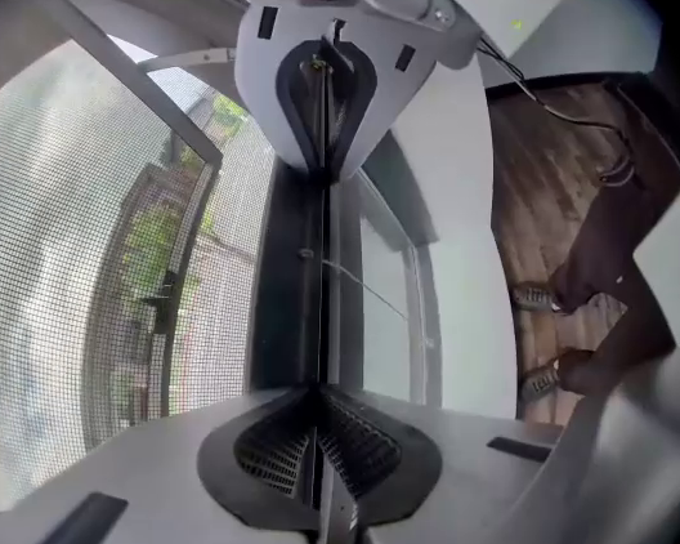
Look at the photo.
1. How long would a straight line from the dark bar at (287, 272) to the surface at (299, 346) be (mm)?
46 millimeters
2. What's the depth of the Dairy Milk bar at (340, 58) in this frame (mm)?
There isn't a Dairy Milk bar in this view.
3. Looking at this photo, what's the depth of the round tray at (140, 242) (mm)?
No round tray in view, so I can't say.
